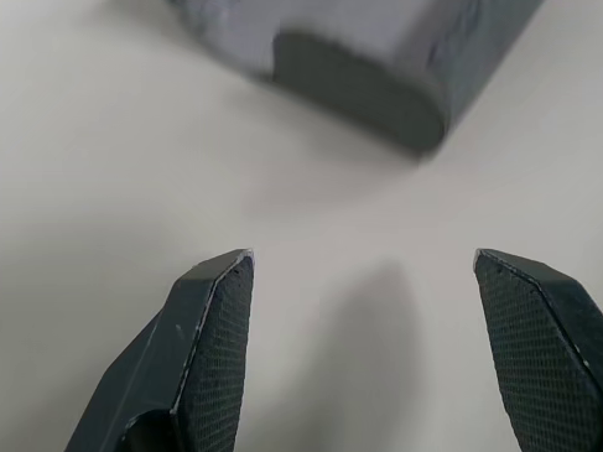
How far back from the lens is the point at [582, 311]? ~6.9cm.
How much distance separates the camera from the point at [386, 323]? ~12.4cm.
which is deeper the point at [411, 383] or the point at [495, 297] The point at [411, 383].
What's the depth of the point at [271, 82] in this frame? ~16.4cm.
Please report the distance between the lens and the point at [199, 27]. ~16.6cm.
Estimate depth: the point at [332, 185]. ~14.7cm.
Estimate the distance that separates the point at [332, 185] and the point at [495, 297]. ~6.6cm.
